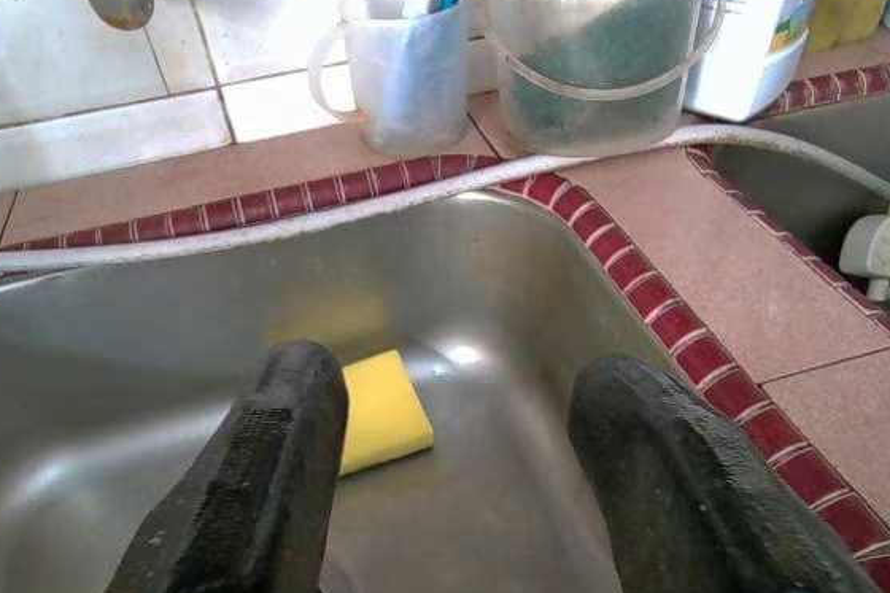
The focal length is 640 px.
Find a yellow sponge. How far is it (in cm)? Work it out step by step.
Position in the image: (388, 428)
Opposite edges: (357, 363), (389, 459)
Apparent size = √((389 - 357)² + (459 - 363)²) = 101 px
Real size ≈ 6.9 cm
Distance from the camera = focal length · real size / apparent size = 640 · 6.9 / 101 = 43.7 cm
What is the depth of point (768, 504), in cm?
6.4
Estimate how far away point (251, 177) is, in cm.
37.8
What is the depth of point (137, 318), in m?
0.370
